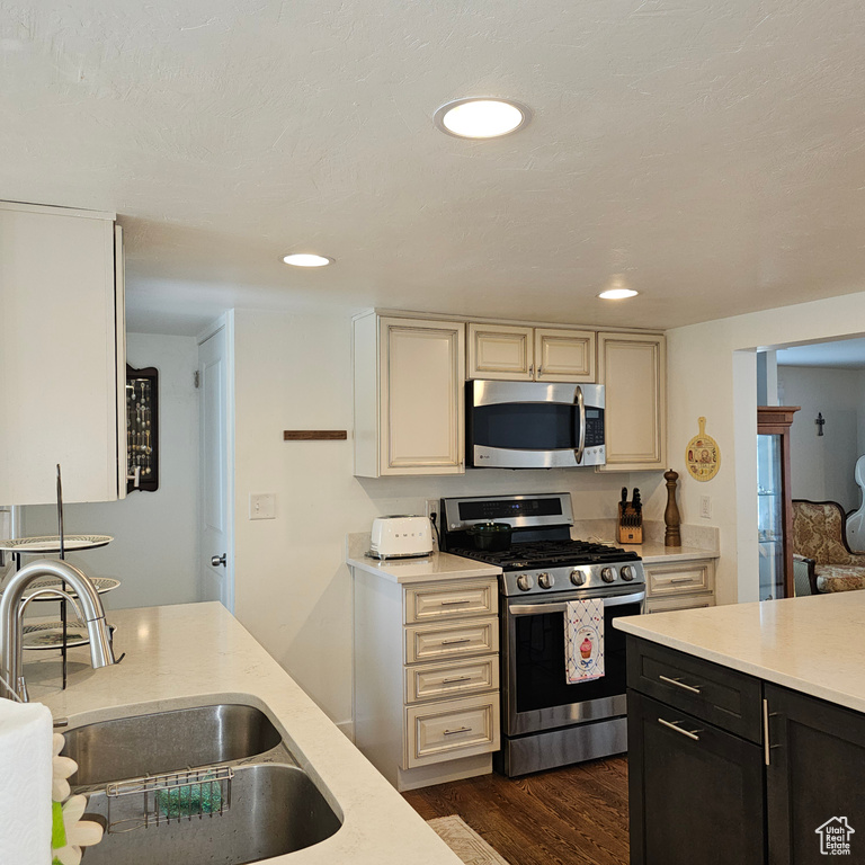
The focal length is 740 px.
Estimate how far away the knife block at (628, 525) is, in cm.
414.5
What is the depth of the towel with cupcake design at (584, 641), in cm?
342.6
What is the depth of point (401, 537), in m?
3.56
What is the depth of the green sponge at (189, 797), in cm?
141.0
